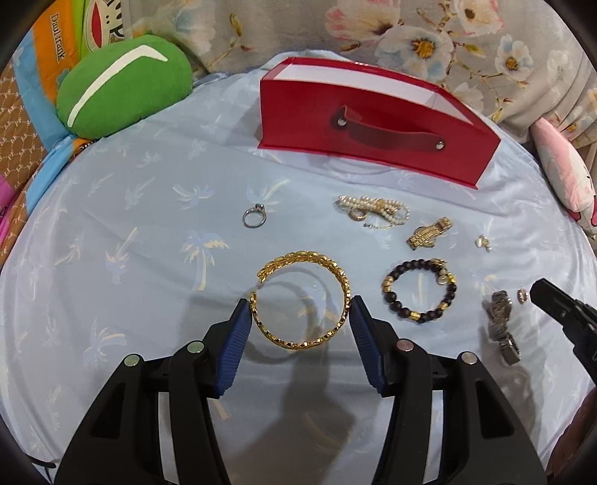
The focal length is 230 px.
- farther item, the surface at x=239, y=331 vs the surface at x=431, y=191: surface at x=431, y=191
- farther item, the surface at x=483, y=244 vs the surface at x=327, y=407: surface at x=483, y=244
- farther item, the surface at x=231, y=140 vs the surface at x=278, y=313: surface at x=231, y=140
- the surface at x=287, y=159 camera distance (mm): 258
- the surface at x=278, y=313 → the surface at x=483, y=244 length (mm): 232
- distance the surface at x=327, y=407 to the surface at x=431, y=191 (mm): 255
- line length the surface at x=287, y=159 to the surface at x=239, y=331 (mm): 213
